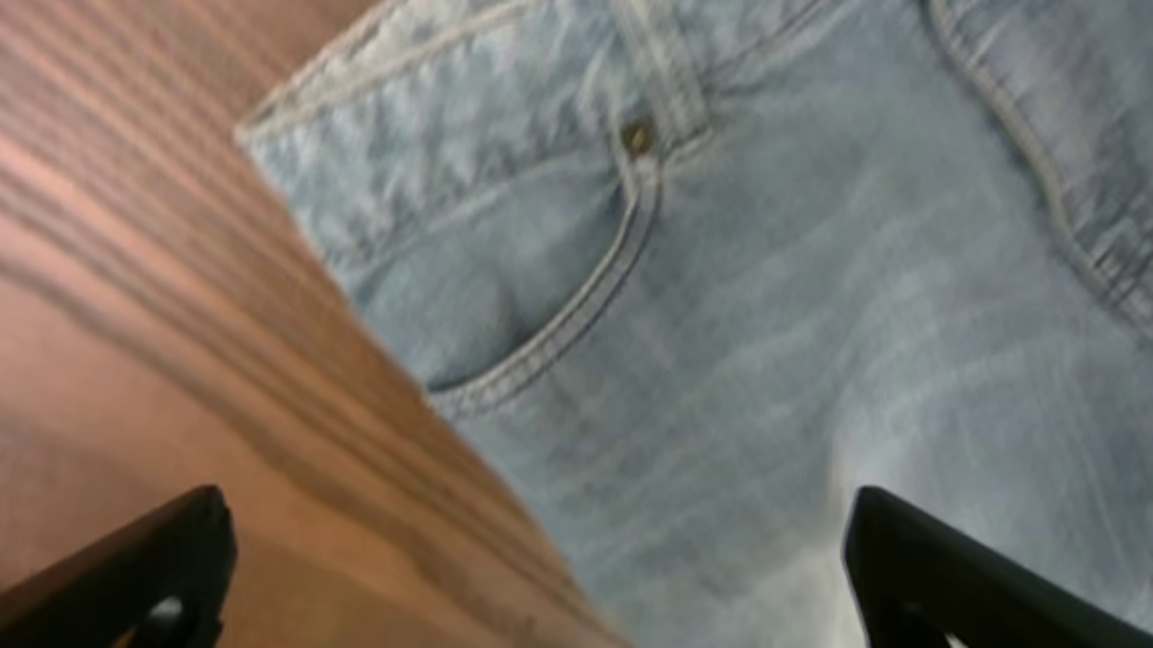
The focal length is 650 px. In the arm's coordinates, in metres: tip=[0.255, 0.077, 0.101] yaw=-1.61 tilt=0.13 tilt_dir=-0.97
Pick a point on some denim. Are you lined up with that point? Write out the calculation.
Denim: at (821, 297)
Going straight down, the gripper lands at: (504, 260)
Error right in the picture ≈ 0.107 m
Error up in the picture ≈ -0.017 m
Picture right, in the arm's axes = (cos(yaw), sin(yaw)) = (cos(-1.61), sin(-1.61)) = (-0.039, -0.999)
Picture up, in the arm's axes = (-sin(yaw), cos(yaw)) = (0.999, -0.039)
Move = error right * picture right + error up * picture up = 0.107 * (-0.039, -0.999) + (-0.017) * (0.999, -0.039) = (-0.021, -0.106) m
Target = tip + move = (0.255, 0.077) + (-0.021, -0.106) = (0.234, -0.029) m
Length of the move = sqrt((-0.021)^2 + (-0.106)^2) = 0.108 m
Lined up (within 0.02 m)? 0.108 >= 0.02, so no
